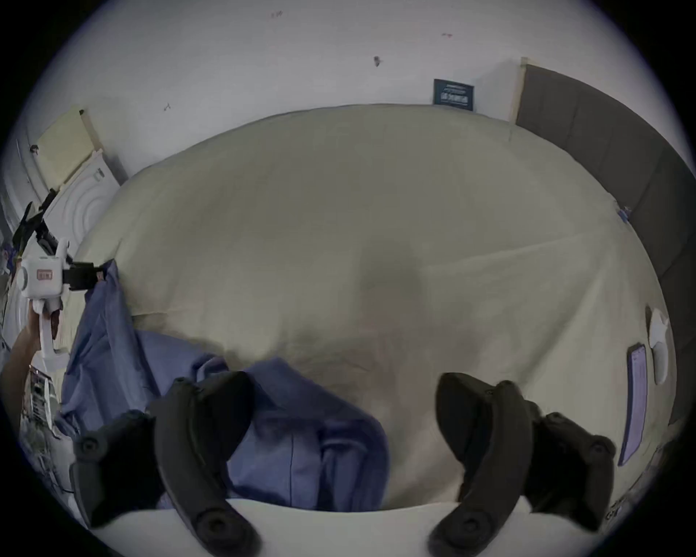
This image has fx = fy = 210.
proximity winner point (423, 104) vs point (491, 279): point (491, 279)
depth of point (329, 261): 14 centimetres
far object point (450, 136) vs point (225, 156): point (225, 156)
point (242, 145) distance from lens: 36 centimetres
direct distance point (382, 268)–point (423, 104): 71 centimetres
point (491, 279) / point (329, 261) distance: 12 centimetres
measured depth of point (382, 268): 14 centimetres
